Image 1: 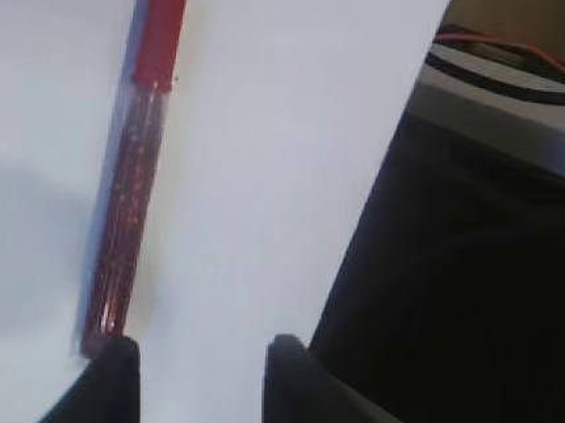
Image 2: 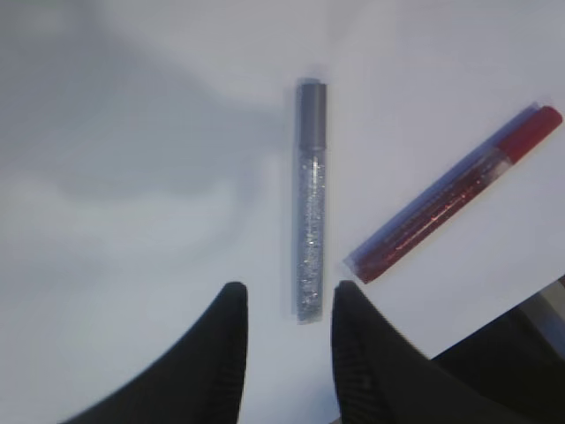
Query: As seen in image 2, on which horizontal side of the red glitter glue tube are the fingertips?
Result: Left
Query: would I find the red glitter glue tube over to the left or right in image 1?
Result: Left
